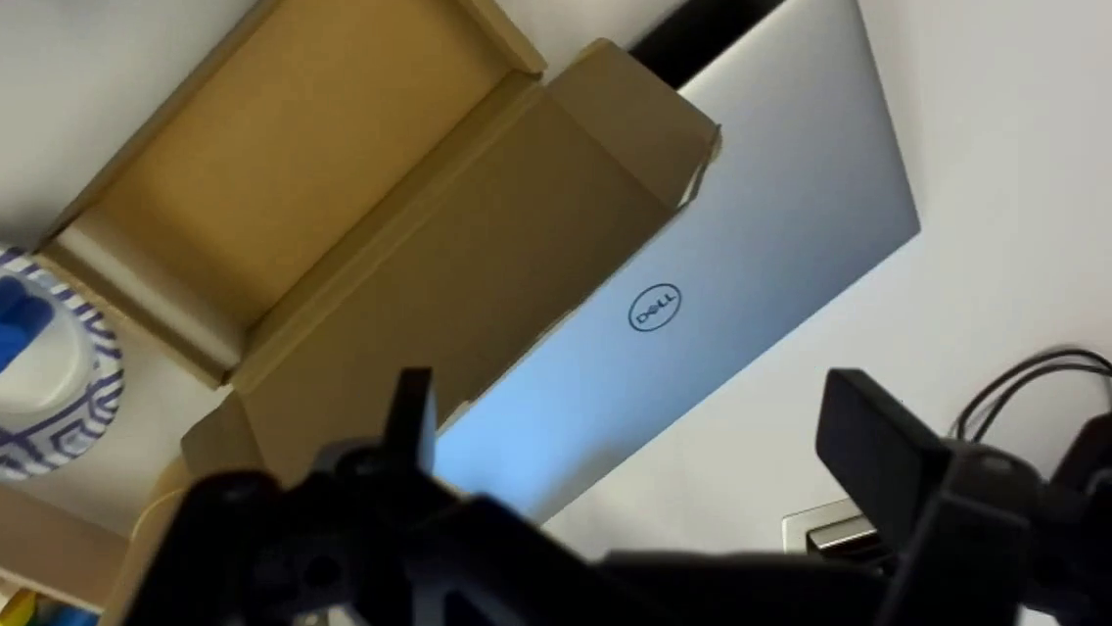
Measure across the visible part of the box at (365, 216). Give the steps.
True span ≈ 24.8 cm
Endpoints: (211, 382), (528, 42)
Span in pixels = √((528 − 211)² + (382 − 42)²) = 465 px
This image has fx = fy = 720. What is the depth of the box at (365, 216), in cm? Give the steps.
Depth = focal length × true span ÷ span in pixels = 720 × 24.8 ÷ 465 = 38.4 cm
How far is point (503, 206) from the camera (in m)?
0.341
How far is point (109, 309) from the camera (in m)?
0.373
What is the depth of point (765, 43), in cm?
35.1
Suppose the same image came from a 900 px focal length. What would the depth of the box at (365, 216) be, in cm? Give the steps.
Depth = focal length × true span ÷ span in pixels = 900 × 24.8 ÷ 465 = 48.0 cm
